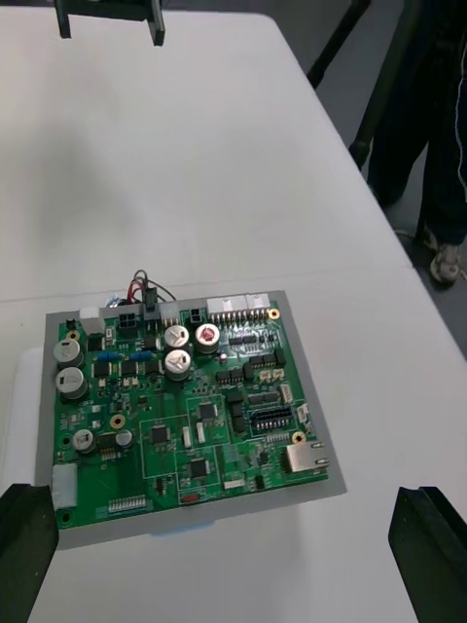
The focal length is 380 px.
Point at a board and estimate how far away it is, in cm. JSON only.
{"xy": [247, 414], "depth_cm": 26.7}
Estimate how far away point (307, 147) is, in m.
0.702
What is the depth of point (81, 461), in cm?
24.0
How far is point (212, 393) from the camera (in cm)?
27.3
